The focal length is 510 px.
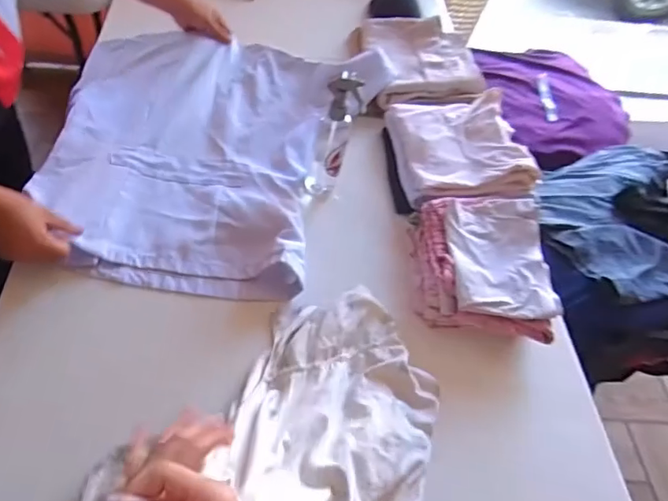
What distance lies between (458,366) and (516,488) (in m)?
0.148

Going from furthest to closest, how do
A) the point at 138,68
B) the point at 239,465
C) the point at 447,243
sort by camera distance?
the point at 138,68
the point at 447,243
the point at 239,465

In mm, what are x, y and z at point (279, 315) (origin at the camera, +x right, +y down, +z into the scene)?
(-75, 84, 671)

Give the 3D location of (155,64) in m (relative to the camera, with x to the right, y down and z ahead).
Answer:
(-0.331, -0.345, 0.890)

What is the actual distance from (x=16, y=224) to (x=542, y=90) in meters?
1.316

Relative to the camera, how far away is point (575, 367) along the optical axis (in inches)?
27.81

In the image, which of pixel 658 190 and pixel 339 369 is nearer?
pixel 339 369

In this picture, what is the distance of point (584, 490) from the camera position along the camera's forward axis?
62.5 centimetres

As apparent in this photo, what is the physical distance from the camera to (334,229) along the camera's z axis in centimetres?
81.2

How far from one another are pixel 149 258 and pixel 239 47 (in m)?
0.510

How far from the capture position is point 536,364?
2.295ft

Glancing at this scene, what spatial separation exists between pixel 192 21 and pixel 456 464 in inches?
32.28

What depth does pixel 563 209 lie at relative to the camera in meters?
1.081

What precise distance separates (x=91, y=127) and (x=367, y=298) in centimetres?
53.5

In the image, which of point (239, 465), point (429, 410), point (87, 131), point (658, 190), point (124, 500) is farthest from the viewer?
point (658, 190)

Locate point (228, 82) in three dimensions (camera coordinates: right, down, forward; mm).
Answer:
(-200, -316, 923)

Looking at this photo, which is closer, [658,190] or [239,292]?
[239,292]

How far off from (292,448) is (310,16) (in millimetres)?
983

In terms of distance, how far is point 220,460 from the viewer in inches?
17.75

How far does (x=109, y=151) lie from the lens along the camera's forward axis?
74.5 cm

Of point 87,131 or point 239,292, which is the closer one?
point 239,292

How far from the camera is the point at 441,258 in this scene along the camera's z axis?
696 millimetres

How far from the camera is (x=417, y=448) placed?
601mm
